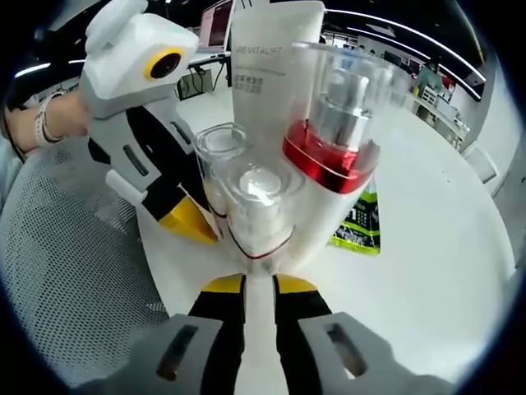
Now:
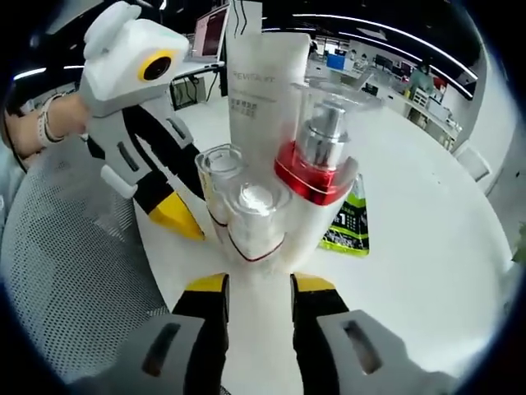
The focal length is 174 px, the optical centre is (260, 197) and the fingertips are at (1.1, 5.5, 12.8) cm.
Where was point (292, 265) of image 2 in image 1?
[300, 262]
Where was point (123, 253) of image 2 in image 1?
[122, 243]
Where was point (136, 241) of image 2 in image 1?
[136, 233]
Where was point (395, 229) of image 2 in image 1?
[406, 227]
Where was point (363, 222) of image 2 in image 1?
[374, 218]
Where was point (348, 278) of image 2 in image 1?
[358, 277]
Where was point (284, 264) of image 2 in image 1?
[291, 262]
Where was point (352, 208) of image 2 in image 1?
[363, 203]
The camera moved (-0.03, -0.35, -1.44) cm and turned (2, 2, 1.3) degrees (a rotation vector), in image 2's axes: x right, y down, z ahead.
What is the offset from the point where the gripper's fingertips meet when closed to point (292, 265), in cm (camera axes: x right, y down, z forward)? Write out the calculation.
In image 1: (300, 262)
Lens distortion: small
Without the rotation = (300, 262) rotated by (-2, -2, -1.3) degrees = (296, 268)
Shift in x = 296 - 292 = 4 px, too small to triangulate
Estimated depth ≈ 14.7 cm
Right of the camera ≈ 2.8 cm
Down from the camera ≈ 6.1 cm
Offset = (right, down, depth) - fingertips = (2.8, 6.1, 14.7) - (1.1, 5.5, 12.8) = (1.7, 0.6, 1.9) cm
Between the fingers? no
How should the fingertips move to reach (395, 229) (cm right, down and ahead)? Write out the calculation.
In image 1: (406, 227)
Lens distortion: too large to triangulate
Estimated depth ≈ 19.6 cm
Right of the camera ≈ 19.9 cm
Down from the camera ≈ 4.7 cm
Offset = (right, down, depth) - fingertips = (19.9, 4.7, 19.6) - (1.1, 5.5, 12.8) = (18.8, -0.8, 6.8) cm
Between the fingers? no
